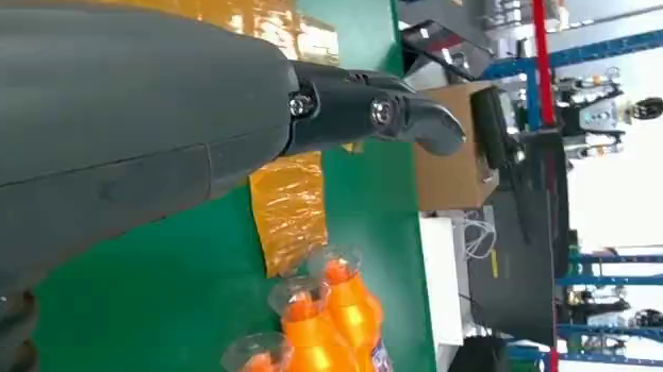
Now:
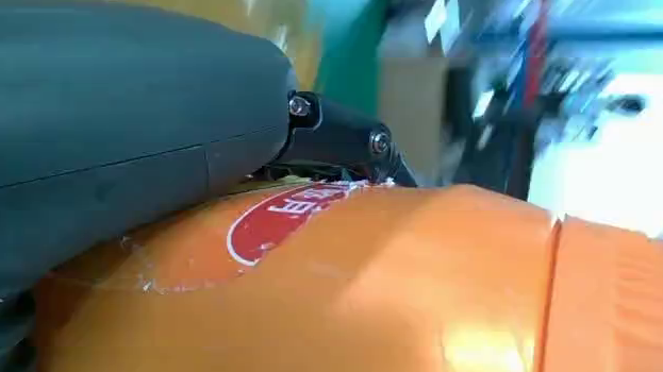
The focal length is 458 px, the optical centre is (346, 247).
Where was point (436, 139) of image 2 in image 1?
[473, 162]
